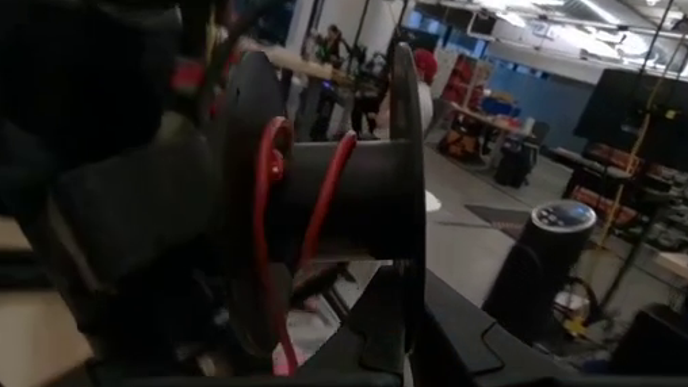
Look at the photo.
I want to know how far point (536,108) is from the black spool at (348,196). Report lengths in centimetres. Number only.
561.4
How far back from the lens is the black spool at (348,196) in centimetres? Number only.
11.1
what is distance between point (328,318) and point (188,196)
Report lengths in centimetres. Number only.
51.2
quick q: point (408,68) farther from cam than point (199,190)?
No.
